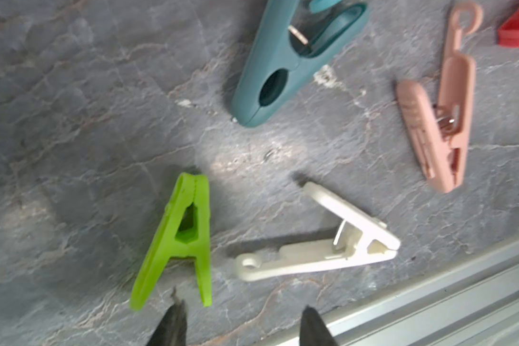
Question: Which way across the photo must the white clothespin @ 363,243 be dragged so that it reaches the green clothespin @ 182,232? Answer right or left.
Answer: left

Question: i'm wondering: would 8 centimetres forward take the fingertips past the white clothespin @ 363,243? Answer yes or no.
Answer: yes

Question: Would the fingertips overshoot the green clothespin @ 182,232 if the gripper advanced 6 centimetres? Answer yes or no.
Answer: yes

